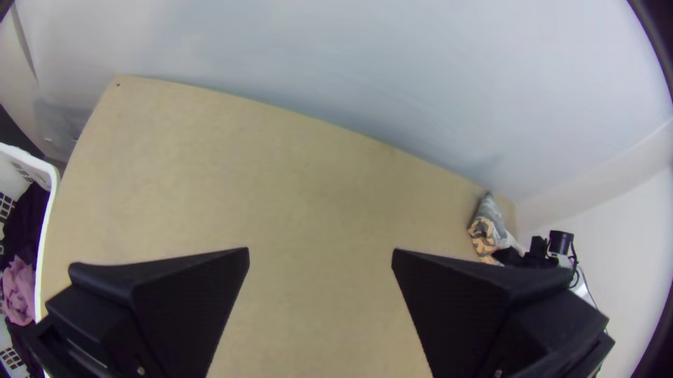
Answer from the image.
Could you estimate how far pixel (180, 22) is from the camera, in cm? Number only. 25.7
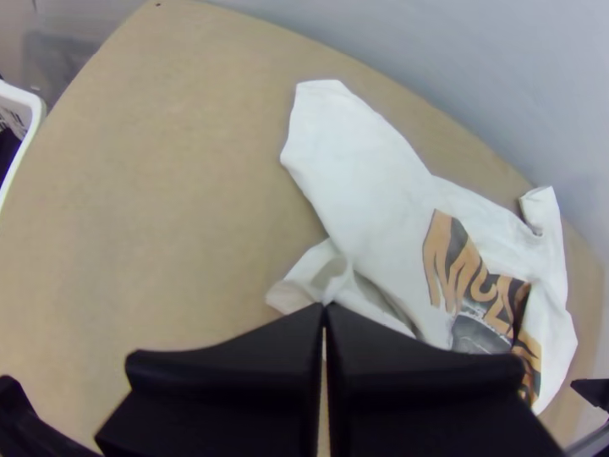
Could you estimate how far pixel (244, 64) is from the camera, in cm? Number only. 29.3
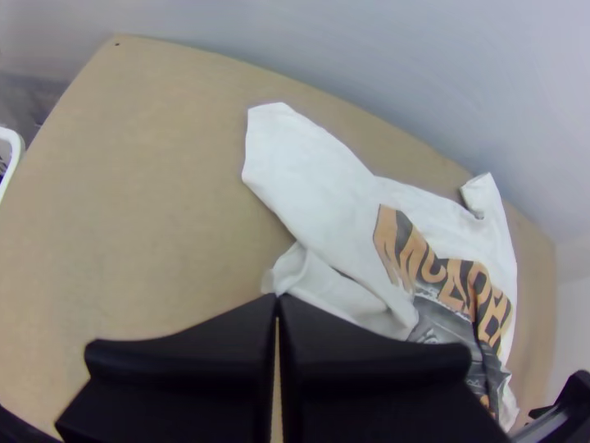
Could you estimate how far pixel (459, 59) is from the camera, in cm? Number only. 31.2
